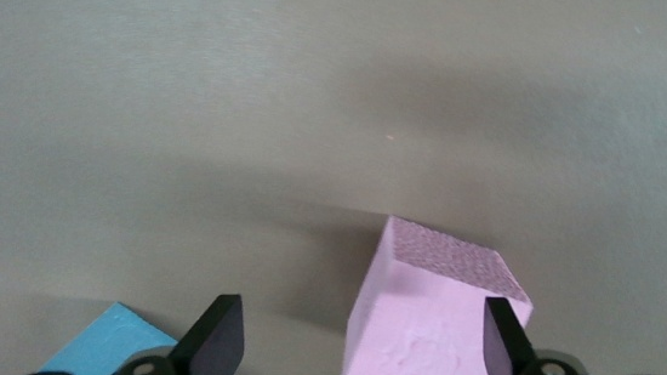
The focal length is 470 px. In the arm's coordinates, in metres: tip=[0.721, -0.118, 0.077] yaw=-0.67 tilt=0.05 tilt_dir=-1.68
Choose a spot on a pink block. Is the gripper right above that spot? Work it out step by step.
Pink block: pixel (414, 342)
Where the gripper would land: (365, 283)
Gap right in the picture ≈ 0.019 m
Gap up in the picture ≈ -0.018 m
Picture right, in the arm's axes = (cos(yaw), sin(yaw)) = (cos(-0.67), sin(-0.67)) = (0.784, -0.621)
Picture up, in the arm's axes = (-sin(yaw), cos(yaw)) = (0.621, 0.784)
Move = gap right × picture right + gap up × picture up = 0.019 × (0.784, -0.621) + (-0.018) × (0.621, 0.784) = (0.004, -0.026) m
Goal = tip + move = (0.721, -0.118) + (0.004, -0.026) = (0.725, -0.144) m
Distance to move = √(0.004² + (-0.026)²) = 0.026 m
Lined up (within 0.02 m)? 0.026 ≥ 0.02, so no
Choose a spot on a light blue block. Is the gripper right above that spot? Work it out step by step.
Light blue block: pixel (119, 333)
Where the gripper would land: (365, 283)
Gap right in the picture ≈ -0.123 m
Gap up in the picture ≈ -0.035 m
Picture right, in the arm's axes = (cos(yaw), sin(yaw)) = (cos(-0.67), sin(-0.67)) = (0.784, -0.621)
Picture up, in the arm's axes = (-sin(yaw), cos(yaw)) = (0.621, 0.784)
Move = gap right × picture right + gap up × picture up = -0.123 × (0.784, -0.621) + (-0.035) × (0.621, 0.784) = (-0.118, 0.049) m
Goal = tip + move = (0.721, -0.118) + (-0.118, 0.049) = (0.603, -0.069) m
Distance to move = √((-0.118)² + 0.049²) = 0.128 m
Lined up (within 0.02 m)? 0.128 ≥ 0.02, so no
